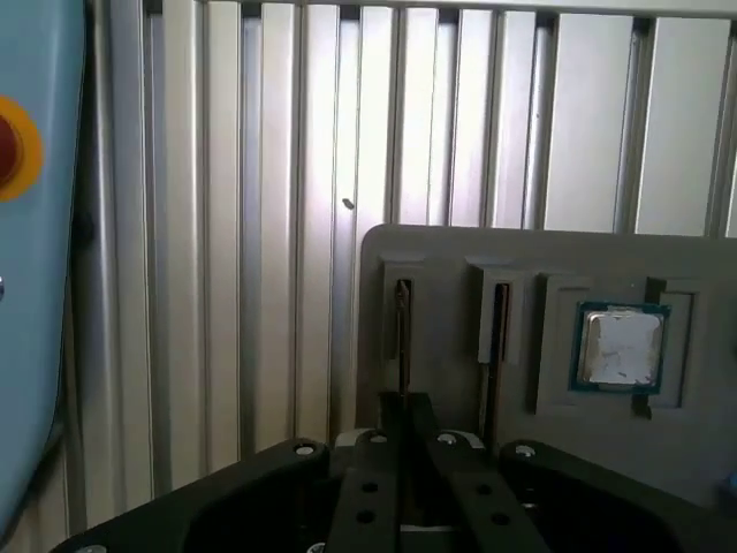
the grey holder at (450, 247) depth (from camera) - 0.184 metres
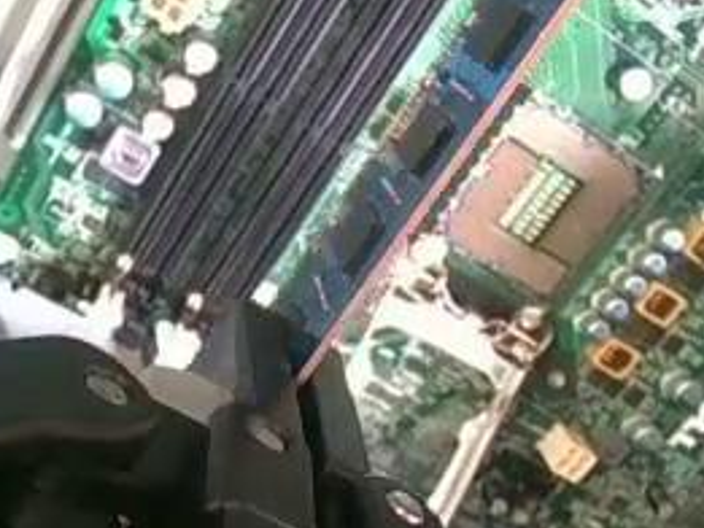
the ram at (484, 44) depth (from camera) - 0.161 metres
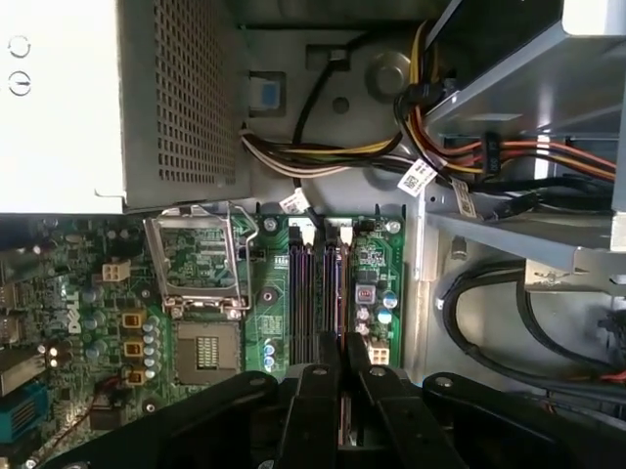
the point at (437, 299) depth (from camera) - 0.245 metres
